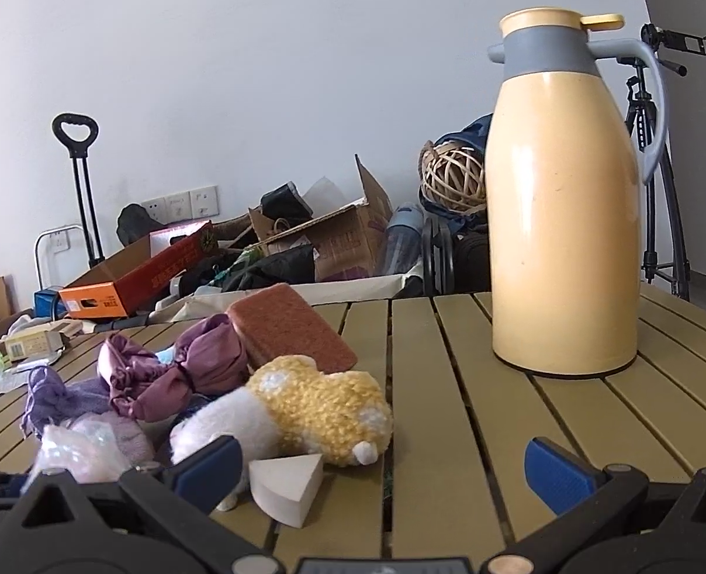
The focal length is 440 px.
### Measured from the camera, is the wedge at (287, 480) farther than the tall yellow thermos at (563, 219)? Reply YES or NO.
NO

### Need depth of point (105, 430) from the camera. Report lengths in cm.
23.4 cm

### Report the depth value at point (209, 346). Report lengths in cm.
29.6 cm

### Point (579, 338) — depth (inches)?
12.2 in

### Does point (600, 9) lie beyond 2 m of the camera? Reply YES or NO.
NO

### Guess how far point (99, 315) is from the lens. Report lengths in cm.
76.7 cm

